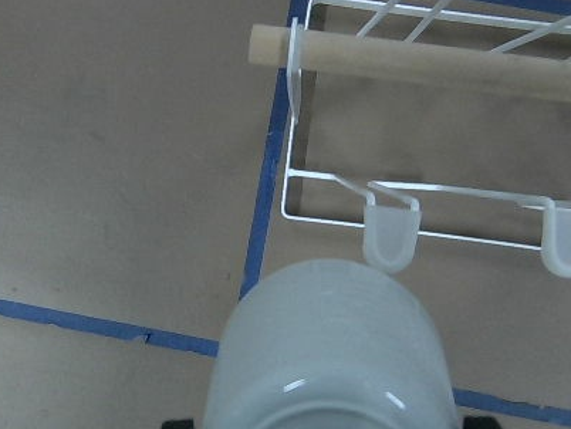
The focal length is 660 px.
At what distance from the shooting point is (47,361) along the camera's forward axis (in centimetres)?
41.1

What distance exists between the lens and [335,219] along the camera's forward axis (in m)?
0.400

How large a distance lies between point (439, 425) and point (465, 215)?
268 millimetres

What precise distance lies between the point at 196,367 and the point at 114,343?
0.175 feet

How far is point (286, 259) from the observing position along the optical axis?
402 millimetres

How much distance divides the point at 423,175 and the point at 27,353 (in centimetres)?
26.8

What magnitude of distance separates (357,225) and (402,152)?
0.169 ft

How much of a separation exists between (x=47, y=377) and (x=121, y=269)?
8.3 centimetres

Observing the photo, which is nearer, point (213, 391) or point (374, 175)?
point (213, 391)

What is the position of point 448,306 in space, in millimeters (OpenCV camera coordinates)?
(98, 55, 399)

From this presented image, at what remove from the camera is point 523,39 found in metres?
0.390

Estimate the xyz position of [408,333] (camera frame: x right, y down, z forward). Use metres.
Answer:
(0.031, 0.030, 0.166)

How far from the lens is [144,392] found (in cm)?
40.9

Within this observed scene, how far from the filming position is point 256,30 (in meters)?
0.228

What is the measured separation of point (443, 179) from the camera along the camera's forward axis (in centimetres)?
39.7

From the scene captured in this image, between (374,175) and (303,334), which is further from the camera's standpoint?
(374,175)

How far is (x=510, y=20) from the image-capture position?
38.6 cm

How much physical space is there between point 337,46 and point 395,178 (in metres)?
0.182

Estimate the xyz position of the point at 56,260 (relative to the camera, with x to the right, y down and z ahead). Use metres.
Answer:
(-0.142, 0.029, 0.409)

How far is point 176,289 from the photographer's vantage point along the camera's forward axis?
15.99 inches

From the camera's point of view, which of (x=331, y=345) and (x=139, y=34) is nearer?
(x=331, y=345)
